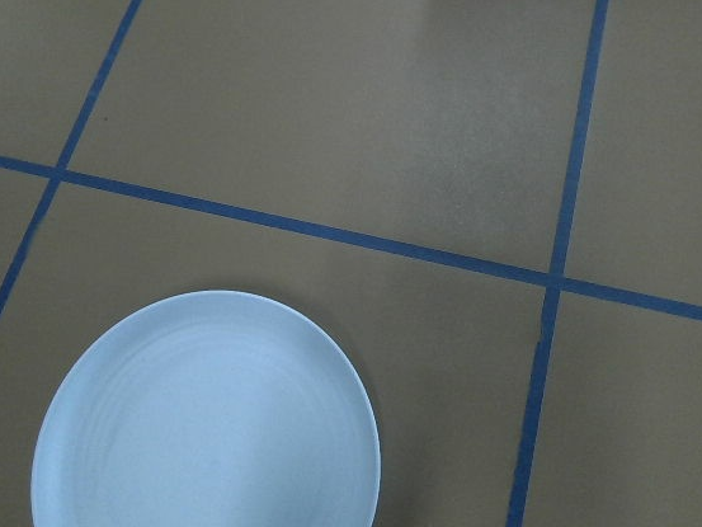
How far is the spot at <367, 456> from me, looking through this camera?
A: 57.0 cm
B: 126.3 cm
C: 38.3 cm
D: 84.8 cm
C
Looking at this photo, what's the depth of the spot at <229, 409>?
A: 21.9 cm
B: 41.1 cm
B
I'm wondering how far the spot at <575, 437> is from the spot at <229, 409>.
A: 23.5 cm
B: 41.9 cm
A
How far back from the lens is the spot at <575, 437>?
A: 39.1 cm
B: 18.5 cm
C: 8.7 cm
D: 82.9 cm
A
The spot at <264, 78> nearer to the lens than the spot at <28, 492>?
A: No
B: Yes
A
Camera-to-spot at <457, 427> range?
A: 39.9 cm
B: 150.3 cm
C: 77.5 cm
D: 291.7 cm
A
